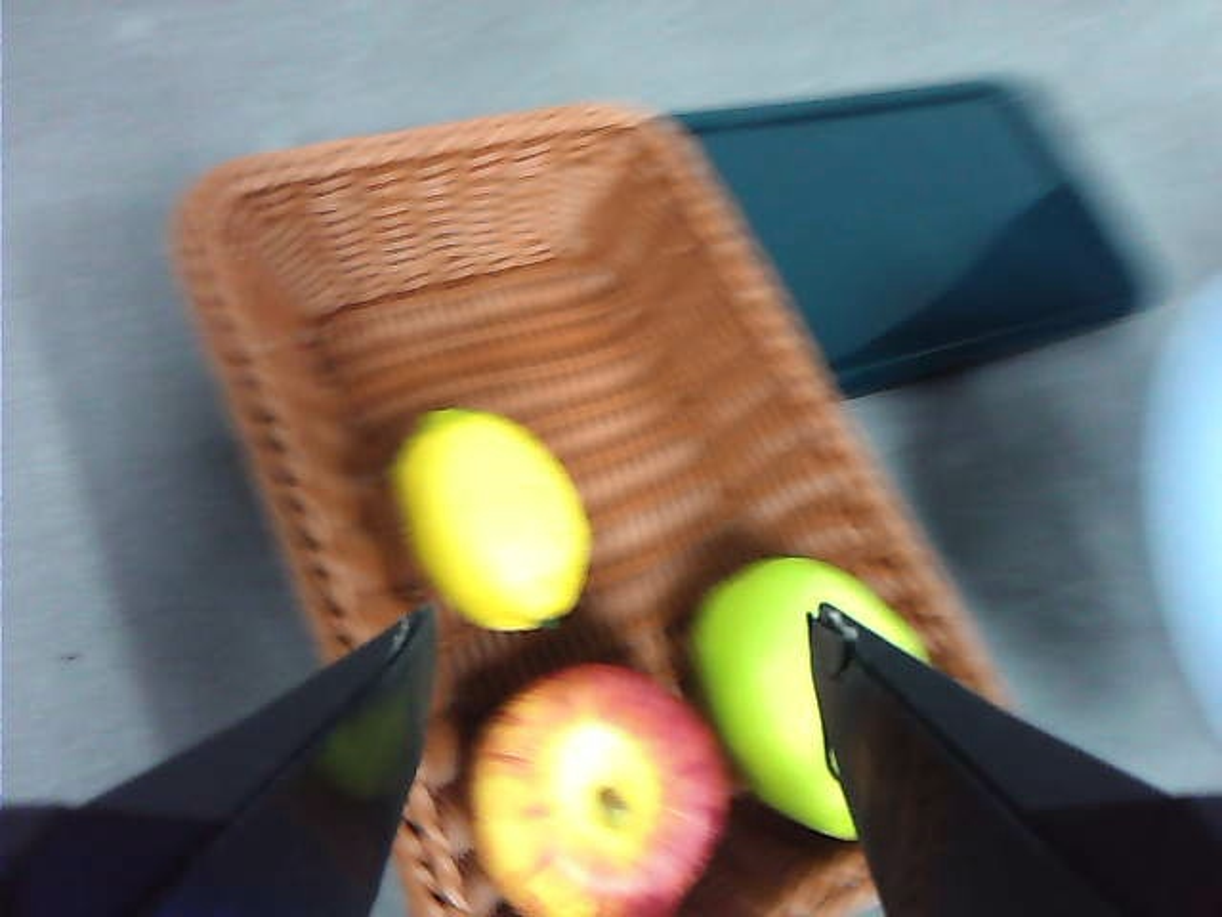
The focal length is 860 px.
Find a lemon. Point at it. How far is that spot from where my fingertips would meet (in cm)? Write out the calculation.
Where the fingertips would meet: at (624, 635), depth ≈ 13.3 cm
Lemon: at (489, 505), depth ≈ 26.9 cm
Ahead = object depth - fingertip depth = 26.9 - 13.3 = 13.6 cm
Right of the fingertips ≈ -4.2 cm
Down from the fingertips ≈ -1.3 cm
Total distance = √(ahead² + right² + down²) = √(13.6² + (-4.2)² + (-1.3)²) = 14.3 cm
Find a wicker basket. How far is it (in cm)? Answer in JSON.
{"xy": [554, 268], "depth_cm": 37.6}
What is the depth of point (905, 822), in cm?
10.0
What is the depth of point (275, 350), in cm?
28.9
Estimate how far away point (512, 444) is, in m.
0.282
